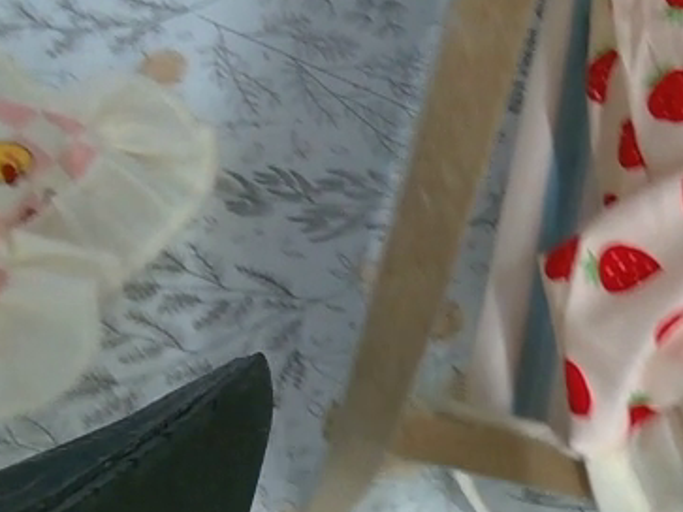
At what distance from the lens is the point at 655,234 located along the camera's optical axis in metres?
0.21

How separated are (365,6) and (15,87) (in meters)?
0.17

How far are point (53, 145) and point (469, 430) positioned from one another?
20.7 centimetres

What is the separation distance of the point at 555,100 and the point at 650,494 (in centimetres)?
13.3

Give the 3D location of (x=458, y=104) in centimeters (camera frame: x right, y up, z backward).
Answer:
(1.9, 2.5, -13.2)

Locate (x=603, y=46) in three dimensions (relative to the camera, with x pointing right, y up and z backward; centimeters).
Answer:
(8.2, 6.7, -24.7)

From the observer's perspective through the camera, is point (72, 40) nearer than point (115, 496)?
No

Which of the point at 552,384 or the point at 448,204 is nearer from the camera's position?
the point at 448,204

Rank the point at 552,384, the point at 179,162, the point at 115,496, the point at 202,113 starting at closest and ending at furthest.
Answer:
the point at 115,496
the point at 552,384
the point at 179,162
the point at 202,113

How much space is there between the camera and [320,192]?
37.8cm

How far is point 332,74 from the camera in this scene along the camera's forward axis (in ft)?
1.32

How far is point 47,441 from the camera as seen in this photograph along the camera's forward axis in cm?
33.1

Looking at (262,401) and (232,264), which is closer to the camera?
(262,401)

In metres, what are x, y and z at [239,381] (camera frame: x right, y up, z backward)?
(-0.016, -0.020, -0.135)

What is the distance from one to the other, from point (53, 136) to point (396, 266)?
0.767ft

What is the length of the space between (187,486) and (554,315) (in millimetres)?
129

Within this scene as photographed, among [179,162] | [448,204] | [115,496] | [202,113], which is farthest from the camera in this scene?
[202,113]

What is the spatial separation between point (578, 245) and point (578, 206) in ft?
0.14

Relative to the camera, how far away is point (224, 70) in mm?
398

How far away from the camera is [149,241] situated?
345mm

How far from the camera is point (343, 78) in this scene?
40.2cm

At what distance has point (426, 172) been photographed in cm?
13.5

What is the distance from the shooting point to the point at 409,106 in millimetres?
397
